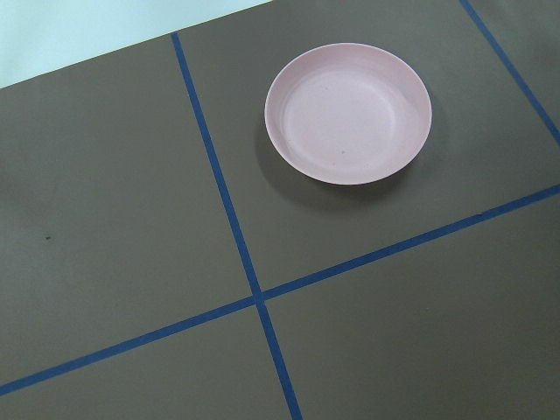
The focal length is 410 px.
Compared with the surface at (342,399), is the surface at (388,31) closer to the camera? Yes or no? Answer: no
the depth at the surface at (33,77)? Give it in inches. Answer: 22.8 in
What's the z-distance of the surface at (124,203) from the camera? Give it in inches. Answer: 19.8 in
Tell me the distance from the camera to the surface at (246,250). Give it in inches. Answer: 18.6 in
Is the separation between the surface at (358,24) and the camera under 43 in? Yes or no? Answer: yes
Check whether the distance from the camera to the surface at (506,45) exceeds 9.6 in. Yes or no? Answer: yes
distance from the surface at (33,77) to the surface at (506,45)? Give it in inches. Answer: 26.0 in
